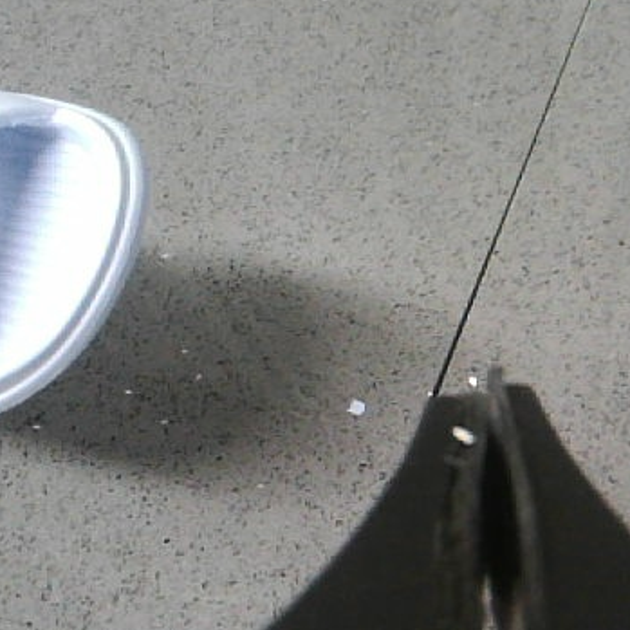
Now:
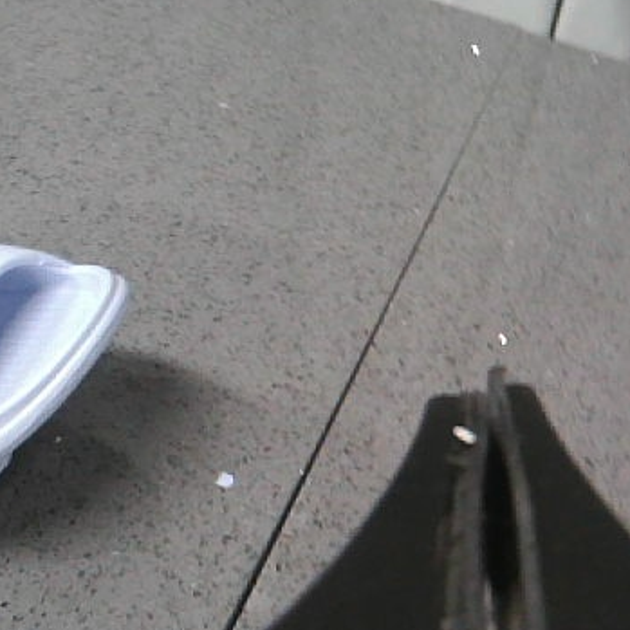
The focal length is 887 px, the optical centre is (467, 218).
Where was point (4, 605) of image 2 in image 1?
[167, 541]
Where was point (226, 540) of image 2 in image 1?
[362, 468]
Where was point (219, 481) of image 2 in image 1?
[351, 409]
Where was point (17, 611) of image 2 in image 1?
[178, 546]
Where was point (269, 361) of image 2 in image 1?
[391, 280]
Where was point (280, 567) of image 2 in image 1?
hidden
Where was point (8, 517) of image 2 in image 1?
[162, 455]
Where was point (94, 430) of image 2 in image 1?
[230, 365]
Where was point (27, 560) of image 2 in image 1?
[183, 497]
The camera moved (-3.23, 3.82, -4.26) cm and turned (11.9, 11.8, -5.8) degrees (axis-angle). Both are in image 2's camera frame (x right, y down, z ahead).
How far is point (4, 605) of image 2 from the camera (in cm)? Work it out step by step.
In image 1: (167, 541)
Lens distortion: small
Without the rotation = (167, 541) rotated by (-11.9, -11.8, 5.8) degrees = (-155, 771)
Shift in y = 771 − 605 = 166 px
Pixels from centre = 771 − 218 = 553 px
Depth = (focal length × move down − pixels from centre × move ahead) ÷ shift = (887 × 3.82 − 553 × (-4.26)) ÷ 166 = (3388.34 − (-2355.78)) ÷ 166 = 5744.12 ÷ 166 = 34.6 cm
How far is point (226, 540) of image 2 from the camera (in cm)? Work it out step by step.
In image 1: (362, 468)
Lens distortion: small
Without the rotation = (362, 468) rotated by (-11.9, -11.8, 5.8) degrees = (111, 679)
Shift in y = 679 − 540 = 139 px
Pixels from centre = 679 − 218 = 461 px
Depth = (focal length × move down − pixels from centre × move ahead) ÷ shift = (887 × 3.82 − 461 × (-4.26)) ÷ 139 = (3388.34 − (-1963.86)) ÷ 139 = 5352.2 ÷ 139 = 38.5 cm
